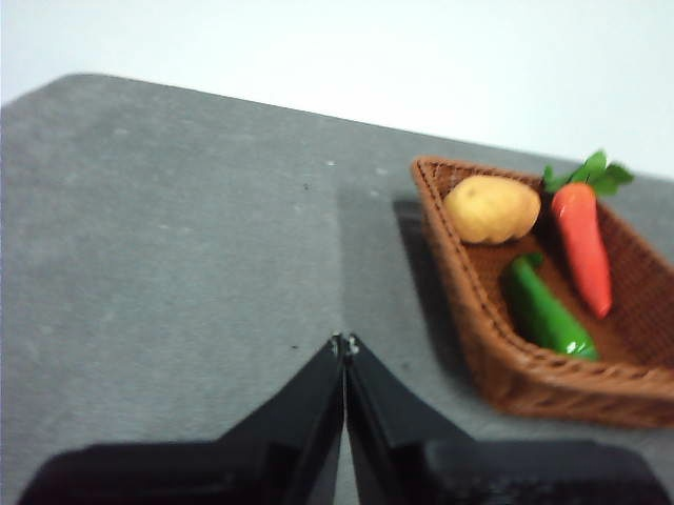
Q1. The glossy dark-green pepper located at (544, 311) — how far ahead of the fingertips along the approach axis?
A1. approximately 183 millimeters

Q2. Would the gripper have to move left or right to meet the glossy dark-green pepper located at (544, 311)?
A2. right

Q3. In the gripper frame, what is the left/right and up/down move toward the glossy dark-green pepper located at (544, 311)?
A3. right 133 millimeters; down 79 millimeters

